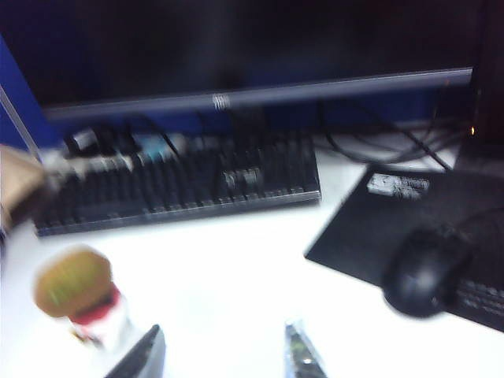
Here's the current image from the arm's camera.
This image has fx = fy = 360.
Moving forward 3 inches along where it's aimed, does the hand stay short of the kiwi near (73,280)? Reply YES or NO.
Answer: YES
How far laterally do the gripper fingers have to travel to be aligned with the black mouse near (425,272)? In inches, please. Digits only. Count left as positive.
Answer: -6.4
how much do we shift the wrist sideways to center the fingers on the doll near (103,323)
In inches, please. Digits only. Count left as positive.
Answer: 5.7
How much farther forward along the tool axis is the black mouse near (425,272) than the fingertips? In inches, please. Digits only.
Answer: 7.4
